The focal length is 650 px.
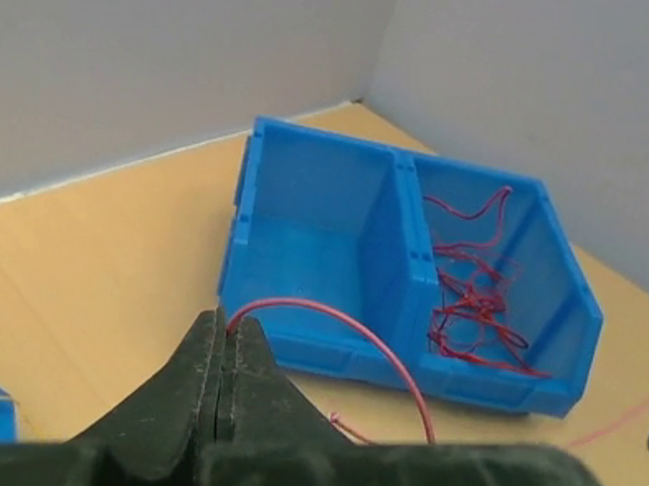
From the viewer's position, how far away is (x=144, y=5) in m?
0.614

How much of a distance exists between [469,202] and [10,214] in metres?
0.469

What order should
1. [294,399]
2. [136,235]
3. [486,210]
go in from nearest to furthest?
[294,399]
[136,235]
[486,210]

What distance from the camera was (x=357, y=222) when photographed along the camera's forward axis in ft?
2.335

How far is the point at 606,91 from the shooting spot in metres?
0.788

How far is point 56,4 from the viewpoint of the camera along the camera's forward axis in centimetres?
54.5

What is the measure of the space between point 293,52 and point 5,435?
1.963ft

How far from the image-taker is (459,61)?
35.30 inches

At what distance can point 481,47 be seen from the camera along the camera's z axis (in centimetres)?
87.1

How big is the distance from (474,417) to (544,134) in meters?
0.430

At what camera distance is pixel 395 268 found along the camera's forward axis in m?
0.562

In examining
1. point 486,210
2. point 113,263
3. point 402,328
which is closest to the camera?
point 402,328

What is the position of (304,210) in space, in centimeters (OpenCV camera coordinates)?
(-2.3, -3.4, 70.0)

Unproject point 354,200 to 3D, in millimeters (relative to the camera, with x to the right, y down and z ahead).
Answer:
(30, -44, 695)

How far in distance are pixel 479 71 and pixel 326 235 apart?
344mm

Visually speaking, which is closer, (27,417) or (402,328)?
(27,417)

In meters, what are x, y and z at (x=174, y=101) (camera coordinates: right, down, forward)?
(-0.171, -0.160, 0.723)

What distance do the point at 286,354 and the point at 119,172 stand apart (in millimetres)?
316

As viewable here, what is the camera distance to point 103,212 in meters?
0.641

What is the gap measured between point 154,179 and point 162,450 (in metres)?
0.666

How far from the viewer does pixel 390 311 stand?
1.772 feet

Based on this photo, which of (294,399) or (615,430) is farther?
(615,430)
